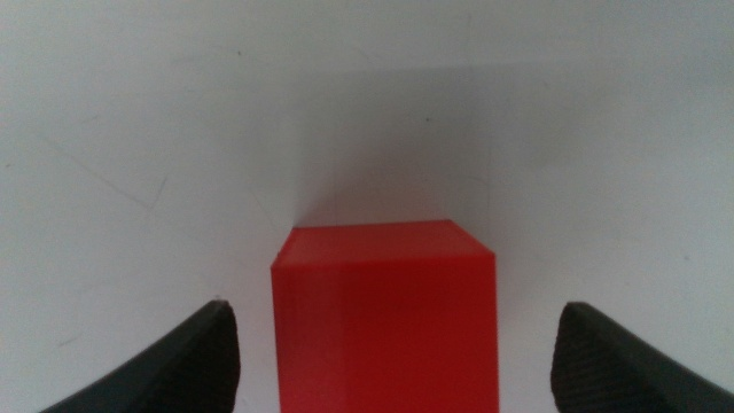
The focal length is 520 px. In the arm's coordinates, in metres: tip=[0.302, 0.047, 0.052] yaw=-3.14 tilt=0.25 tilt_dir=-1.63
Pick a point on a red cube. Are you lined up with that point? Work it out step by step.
Red cube: pixel (384, 316)
Going straight down, the gripper lands at: (396, 343)
Offset right in the image ≈ -0.003 m
Offset up in the image ≈ 0.007 m
Image right, in the arm's axes = (cos(yaw), sin(yaw)) = (cos(-3.14), sin(-3.14)) = (-1.000, -0.002)
Image up, in the arm's axes = (-sin(yaw), cos(yaw)) = (0.002, -1.000)
Move = offset right · image right + offset up · image up = -0.003 · (-1.000, -0.002) + 0.007 · (0.002, -1.000) = (0.003, -0.007) m
Goal = tip + move = (0.302, 0.047) + (0.003, -0.007) = (0.305, 0.040) m
Distance to move = √(0.003² + (-0.007)²) = 0.008 m
Lined up (within 0.02 m)? 0.008 < 0.02, so yes
